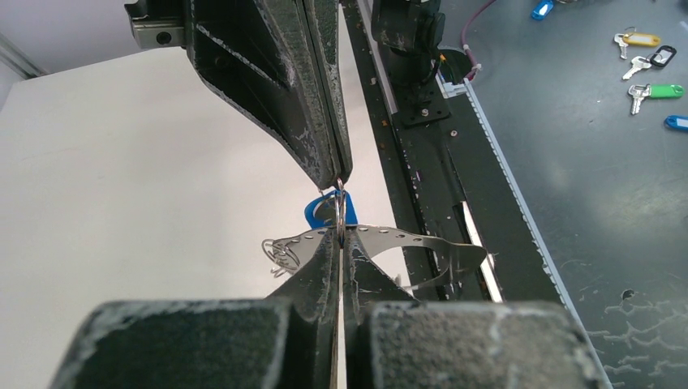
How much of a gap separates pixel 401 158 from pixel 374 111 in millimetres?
99

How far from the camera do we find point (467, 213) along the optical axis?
43.7 centimetres

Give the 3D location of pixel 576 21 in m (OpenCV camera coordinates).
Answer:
(0.375, -0.284, 0.561)

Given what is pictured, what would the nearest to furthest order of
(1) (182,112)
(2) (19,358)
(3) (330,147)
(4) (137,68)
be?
(3) (330,147) < (2) (19,358) < (1) (182,112) < (4) (137,68)

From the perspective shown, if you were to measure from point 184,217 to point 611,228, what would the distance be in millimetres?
553

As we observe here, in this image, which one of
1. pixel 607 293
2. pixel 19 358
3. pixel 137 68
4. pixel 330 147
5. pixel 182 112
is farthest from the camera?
pixel 137 68

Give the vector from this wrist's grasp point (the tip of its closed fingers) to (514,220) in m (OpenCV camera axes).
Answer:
(0.207, 0.013, 0.273)

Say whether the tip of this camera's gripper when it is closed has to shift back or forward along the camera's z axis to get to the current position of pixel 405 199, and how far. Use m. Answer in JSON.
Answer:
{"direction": "forward", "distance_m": 0.321}

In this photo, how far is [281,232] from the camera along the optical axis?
1.542ft

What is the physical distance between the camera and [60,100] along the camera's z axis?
679mm

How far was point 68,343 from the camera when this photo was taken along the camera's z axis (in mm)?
442

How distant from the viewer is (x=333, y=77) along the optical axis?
0.124 metres

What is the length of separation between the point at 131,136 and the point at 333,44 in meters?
0.607

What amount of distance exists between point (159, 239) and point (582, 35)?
0.716 metres

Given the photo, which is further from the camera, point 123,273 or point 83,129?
point 83,129

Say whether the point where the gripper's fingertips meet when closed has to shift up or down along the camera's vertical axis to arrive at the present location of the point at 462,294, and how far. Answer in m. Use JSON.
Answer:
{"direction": "down", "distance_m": 0.094}

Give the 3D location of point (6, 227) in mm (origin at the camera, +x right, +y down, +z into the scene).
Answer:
(-537, 50, 547)

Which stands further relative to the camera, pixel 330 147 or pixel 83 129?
pixel 83 129

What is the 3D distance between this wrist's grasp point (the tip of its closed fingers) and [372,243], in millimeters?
13

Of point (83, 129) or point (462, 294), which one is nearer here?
point (462, 294)

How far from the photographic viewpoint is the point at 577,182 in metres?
0.434

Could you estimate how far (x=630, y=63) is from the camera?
506 millimetres

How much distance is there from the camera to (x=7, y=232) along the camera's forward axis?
1.777 feet

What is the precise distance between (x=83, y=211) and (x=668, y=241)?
0.785 meters

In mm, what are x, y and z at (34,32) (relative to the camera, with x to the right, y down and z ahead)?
(-631, -332, 701)

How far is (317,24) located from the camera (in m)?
0.118

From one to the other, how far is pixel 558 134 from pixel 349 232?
448 mm
